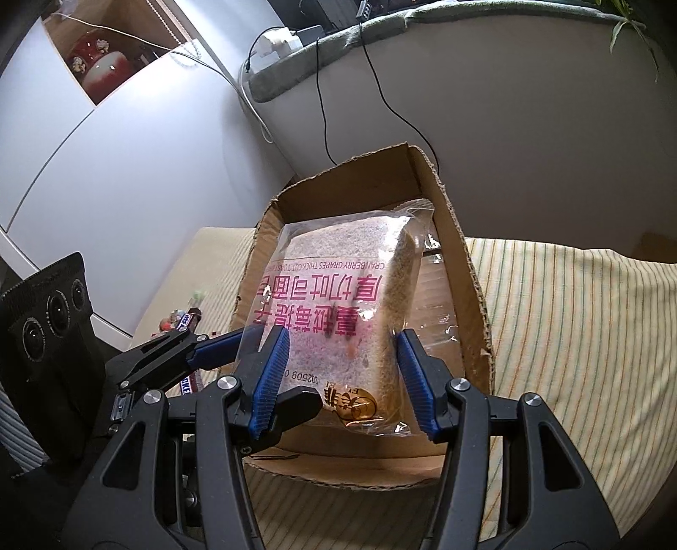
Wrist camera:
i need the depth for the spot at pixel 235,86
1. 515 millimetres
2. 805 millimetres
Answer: 1
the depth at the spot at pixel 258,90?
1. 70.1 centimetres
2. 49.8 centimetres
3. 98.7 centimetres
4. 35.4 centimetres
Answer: 2
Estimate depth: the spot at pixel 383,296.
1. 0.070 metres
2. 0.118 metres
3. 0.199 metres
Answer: 2
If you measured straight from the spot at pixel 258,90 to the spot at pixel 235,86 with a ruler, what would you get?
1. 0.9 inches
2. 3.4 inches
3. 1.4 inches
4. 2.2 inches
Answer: 2
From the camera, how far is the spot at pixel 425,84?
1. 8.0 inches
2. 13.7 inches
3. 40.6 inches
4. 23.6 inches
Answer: 2
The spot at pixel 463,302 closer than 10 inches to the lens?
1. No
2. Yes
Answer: 2
